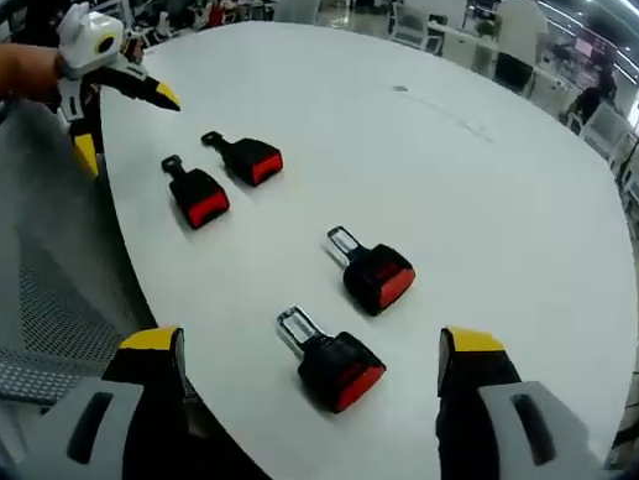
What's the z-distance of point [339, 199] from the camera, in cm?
29.9 cm
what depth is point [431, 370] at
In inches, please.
7.3 in
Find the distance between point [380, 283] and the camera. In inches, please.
8.2 in
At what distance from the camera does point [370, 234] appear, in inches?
10.6 in
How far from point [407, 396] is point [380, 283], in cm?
9.8 cm
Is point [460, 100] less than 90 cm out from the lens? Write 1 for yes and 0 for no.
1
